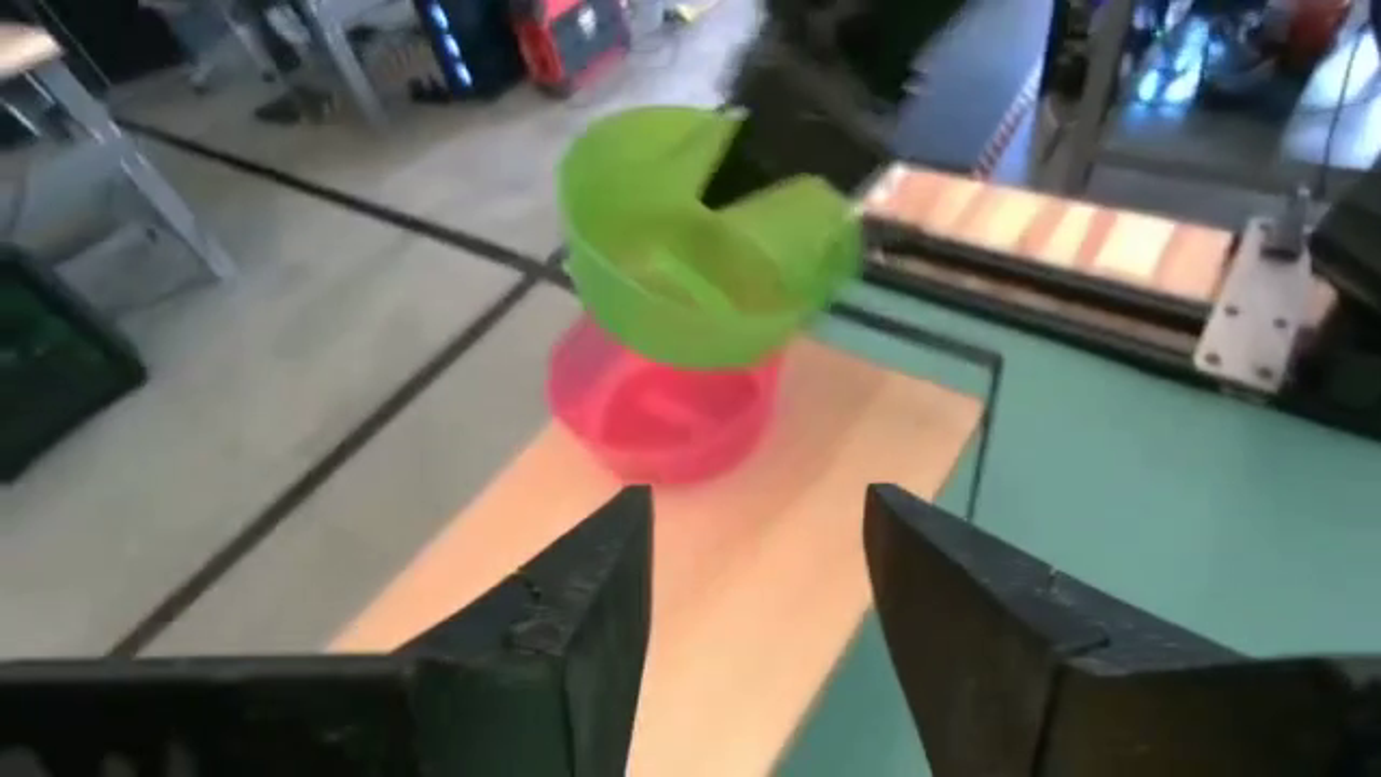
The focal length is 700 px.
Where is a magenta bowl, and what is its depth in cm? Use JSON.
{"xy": [657, 411], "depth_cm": 35.4}
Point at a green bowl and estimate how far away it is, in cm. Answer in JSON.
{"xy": [691, 247], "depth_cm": 34.9}
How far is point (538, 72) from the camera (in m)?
2.832
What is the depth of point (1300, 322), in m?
0.475
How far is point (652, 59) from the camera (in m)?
2.817
